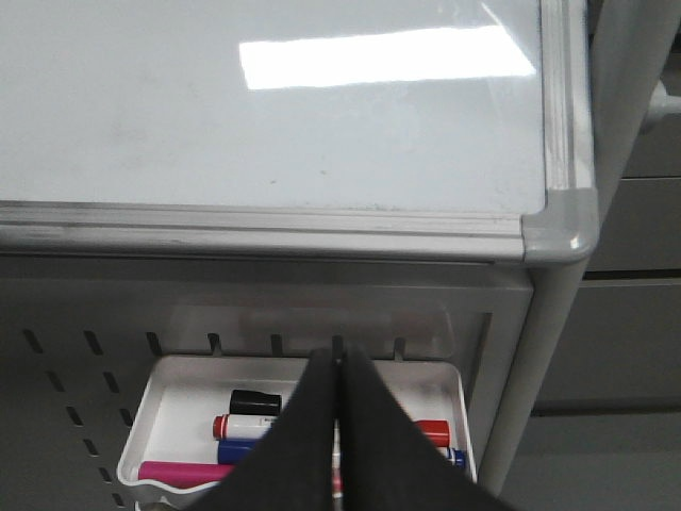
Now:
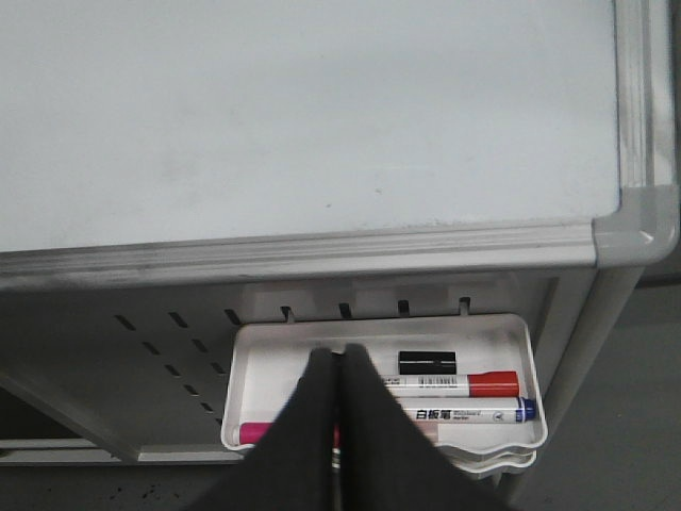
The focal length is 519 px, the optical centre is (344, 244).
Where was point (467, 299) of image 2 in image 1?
[402, 342]
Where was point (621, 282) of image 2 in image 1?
[552, 316]
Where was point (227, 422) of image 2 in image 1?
[126, 458]
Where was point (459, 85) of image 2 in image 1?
[405, 87]
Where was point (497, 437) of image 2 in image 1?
hidden
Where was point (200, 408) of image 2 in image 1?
[97, 475]
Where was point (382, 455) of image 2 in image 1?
on the gripper
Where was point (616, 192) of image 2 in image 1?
[542, 192]
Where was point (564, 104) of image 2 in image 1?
[497, 112]
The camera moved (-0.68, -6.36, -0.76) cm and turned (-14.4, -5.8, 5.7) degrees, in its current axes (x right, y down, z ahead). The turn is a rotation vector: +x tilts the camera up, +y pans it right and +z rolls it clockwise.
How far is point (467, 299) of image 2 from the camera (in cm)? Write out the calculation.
Match in image 1: (402, 342)
Lens distortion: small
Without the rotation = (402, 342) rotated by (14.4, 5.8, -5.7) degrees = (458, 202)
Shift in y = 202 − 299 = -97 px
Pixels from centre = 202 − 244 = -42 px
Depth = (focal length × move down − pixels from centre × move ahead) / shift = (519 × (-6.36) − (-42) × (-0.76)) / (-97) = (-3300.84 − 31.92) / (-97) = -3332.76 / (-97) = 34.4 cm
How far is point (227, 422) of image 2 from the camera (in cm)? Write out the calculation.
Match in image 1: (126, 458)
Lens distortion: small
Without the rotation = (126, 458) rotated by (14.4, 5.8, -5.7) degrees = (212, 328)
Shift in y = 328 − 422 = -94 px
Pixels from centre = 328 − 244 = 84 px
Depth = (focal length × move down − pixels from centre × move ahead) / shift = (519 × (-6.36) − 84 × (-0.76)) / (-94) = (-3300.84 − (-63.84)) / (-94) = -3237 / (-94) = 34.4 cm
